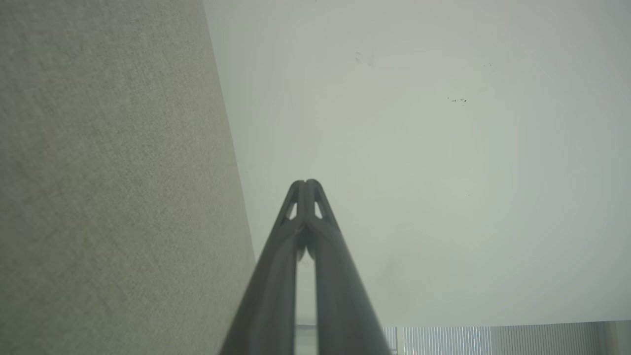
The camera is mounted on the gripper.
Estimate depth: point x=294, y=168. approximately 27.0 inches
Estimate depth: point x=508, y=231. approximately 31.2 inches
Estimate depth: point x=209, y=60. approximately 12.1 inches
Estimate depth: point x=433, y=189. approximately 28.2 inches
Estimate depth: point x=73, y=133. approximately 5.3 inches
